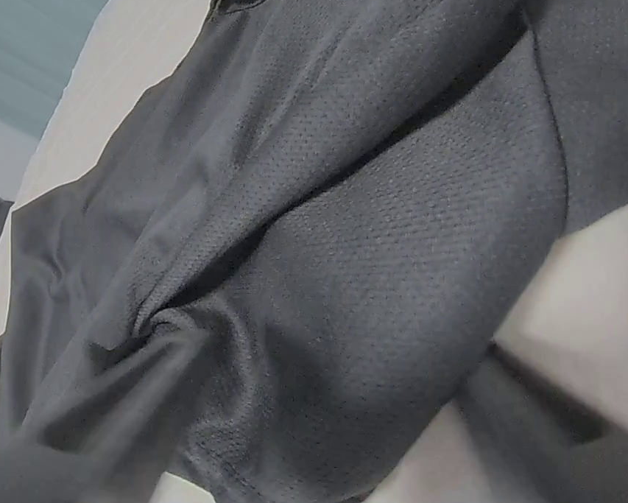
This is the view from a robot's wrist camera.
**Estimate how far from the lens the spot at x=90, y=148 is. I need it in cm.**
35.4

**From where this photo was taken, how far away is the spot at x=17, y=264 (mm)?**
305

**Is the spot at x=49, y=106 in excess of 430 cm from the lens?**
no

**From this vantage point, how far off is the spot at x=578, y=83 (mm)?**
71

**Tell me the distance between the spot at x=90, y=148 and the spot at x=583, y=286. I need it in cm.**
41.9

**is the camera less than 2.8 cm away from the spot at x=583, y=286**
no

